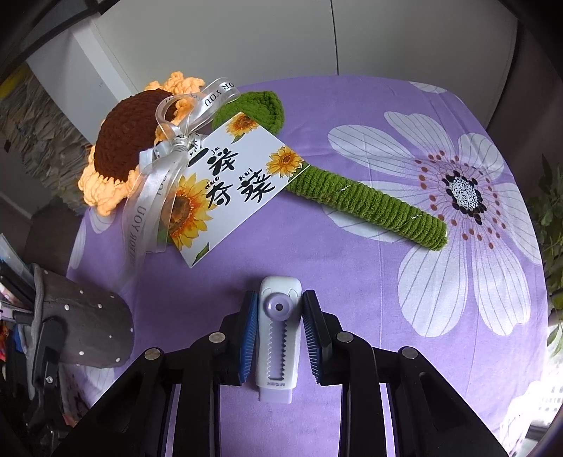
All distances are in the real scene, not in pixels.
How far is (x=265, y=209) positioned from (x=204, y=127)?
0.102 metres

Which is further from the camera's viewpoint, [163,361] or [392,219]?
[392,219]

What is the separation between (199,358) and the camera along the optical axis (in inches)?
2.58

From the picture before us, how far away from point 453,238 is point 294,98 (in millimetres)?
233

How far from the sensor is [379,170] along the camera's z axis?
6.50 inches

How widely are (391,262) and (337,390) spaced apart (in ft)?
0.306

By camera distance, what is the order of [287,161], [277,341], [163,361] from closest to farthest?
[163,361]
[277,341]
[287,161]

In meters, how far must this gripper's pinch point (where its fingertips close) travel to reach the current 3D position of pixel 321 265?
0.037

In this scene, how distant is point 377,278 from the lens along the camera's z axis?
0.134 meters

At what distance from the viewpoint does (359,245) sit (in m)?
0.145

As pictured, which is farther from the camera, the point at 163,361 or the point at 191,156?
the point at 191,156

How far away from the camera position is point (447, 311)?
0.369ft

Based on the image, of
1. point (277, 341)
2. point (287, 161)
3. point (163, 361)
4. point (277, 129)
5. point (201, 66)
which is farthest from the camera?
point (201, 66)

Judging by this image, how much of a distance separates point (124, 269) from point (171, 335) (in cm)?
9.2

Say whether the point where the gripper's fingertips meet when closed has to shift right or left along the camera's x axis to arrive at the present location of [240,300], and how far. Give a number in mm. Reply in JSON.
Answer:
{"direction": "left", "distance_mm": 28}

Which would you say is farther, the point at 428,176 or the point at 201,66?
the point at 201,66

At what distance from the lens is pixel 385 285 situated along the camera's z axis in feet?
0.429

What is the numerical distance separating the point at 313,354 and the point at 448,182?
0.600 ft

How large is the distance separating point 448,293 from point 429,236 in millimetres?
45

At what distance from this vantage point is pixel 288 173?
144 millimetres

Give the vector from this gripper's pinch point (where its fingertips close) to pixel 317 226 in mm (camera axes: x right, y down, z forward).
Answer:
(27, -47, 27)

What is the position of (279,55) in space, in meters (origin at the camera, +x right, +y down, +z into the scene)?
(-0.001, -0.422, 0.359)

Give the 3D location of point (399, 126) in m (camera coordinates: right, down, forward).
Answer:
(0.129, -0.122, 0.183)

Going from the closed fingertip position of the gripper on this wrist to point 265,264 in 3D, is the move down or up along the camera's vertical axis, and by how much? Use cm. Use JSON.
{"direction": "up", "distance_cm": 2.0}

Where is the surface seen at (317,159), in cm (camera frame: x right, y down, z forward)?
(3.3, -7.1, 18.0)

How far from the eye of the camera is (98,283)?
17.7 cm

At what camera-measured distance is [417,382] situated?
49mm
